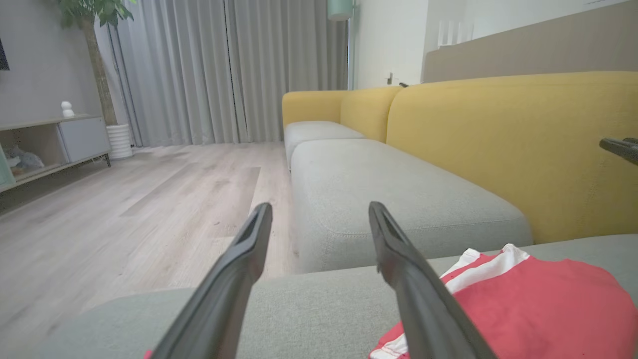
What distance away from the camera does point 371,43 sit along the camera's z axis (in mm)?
2434

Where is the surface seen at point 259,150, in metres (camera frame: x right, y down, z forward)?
(-0.703, -0.470, 2.854)

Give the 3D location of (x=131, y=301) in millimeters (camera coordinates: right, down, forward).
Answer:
(-247, 146, 310)

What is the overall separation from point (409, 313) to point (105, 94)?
10.813ft

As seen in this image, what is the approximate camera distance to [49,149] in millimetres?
1720

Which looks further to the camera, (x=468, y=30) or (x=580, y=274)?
(x=468, y=30)

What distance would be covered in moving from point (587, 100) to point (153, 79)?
3801 millimetres

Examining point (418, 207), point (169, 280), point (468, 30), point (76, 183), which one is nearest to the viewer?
point (418, 207)

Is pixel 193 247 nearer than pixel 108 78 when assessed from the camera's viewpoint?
Yes

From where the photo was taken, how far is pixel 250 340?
24.6 centimetres

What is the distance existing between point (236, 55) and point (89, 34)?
143.6 cm

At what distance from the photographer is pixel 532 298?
0.263m

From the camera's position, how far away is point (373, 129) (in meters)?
1.688

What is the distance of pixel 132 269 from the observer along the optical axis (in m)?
0.908

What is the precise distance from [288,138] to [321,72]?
1.777 meters

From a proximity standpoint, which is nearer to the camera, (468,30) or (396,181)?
(396,181)

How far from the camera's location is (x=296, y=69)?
125.58 inches

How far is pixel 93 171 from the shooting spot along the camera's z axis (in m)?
2.140

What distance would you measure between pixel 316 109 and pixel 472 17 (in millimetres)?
1552

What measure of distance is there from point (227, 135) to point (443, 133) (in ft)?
9.709

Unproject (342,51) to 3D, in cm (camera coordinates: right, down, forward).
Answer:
(30.1, -184.3, 320.3)

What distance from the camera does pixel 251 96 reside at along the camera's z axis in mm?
3213

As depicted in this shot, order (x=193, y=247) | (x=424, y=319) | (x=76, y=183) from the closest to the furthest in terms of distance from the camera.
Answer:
1. (x=424, y=319)
2. (x=193, y=247)
3. (x=76, y=183)
